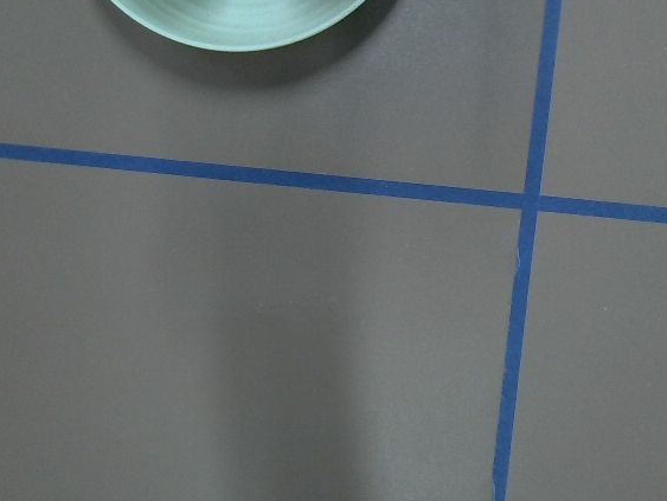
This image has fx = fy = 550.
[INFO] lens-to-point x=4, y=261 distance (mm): 382
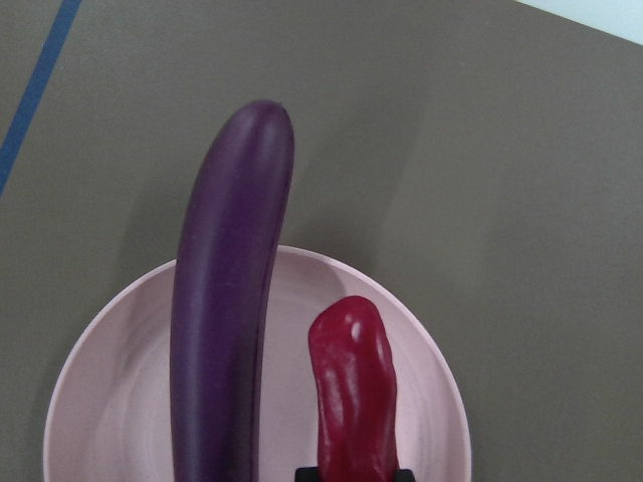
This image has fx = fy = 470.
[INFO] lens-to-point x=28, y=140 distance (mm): 259
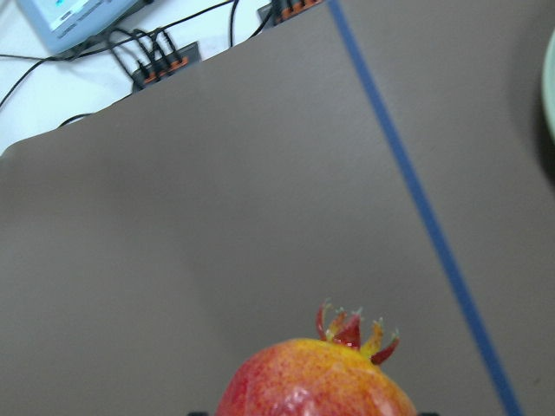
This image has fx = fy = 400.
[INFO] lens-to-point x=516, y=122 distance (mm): 306
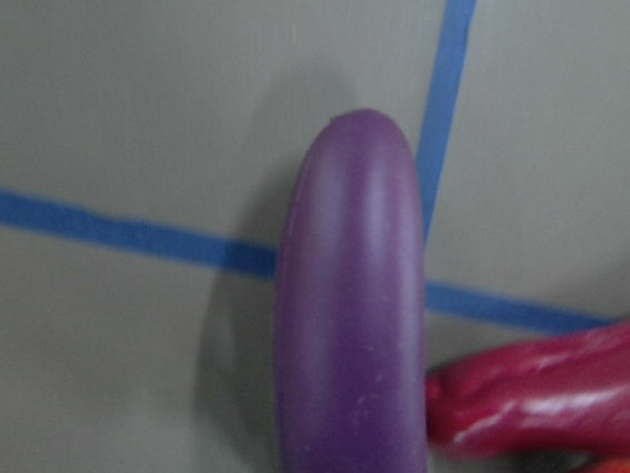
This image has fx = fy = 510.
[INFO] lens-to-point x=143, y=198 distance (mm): 157
